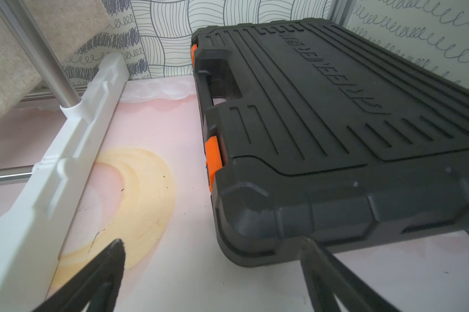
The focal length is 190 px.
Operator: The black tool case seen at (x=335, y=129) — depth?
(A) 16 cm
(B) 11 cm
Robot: (A) 16 cm
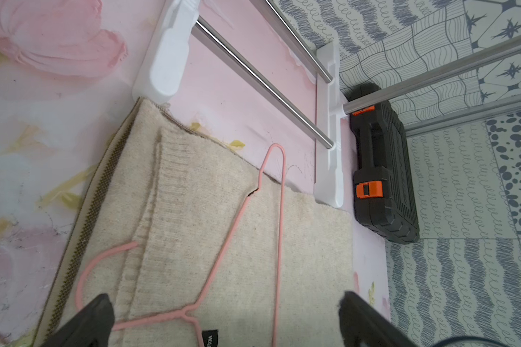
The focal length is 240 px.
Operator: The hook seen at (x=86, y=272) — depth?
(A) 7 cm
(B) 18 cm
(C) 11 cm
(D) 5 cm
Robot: (B) 18 cm
